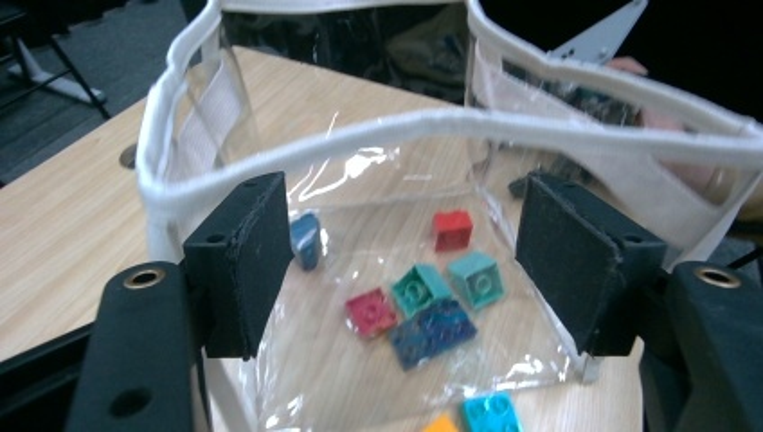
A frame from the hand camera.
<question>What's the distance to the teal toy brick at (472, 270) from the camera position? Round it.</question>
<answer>31 cm</answer>
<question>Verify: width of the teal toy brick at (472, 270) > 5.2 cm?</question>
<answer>no</answer>
